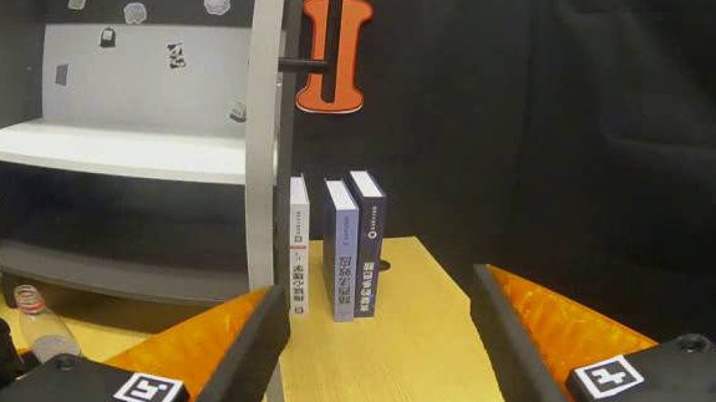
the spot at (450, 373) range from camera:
52.5 cm
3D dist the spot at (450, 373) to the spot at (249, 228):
46.2 cm
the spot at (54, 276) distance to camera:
44.0 cm
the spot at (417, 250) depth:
95.0 cm
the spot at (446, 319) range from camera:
66.8 cm
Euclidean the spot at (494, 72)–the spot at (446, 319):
67.8 cm
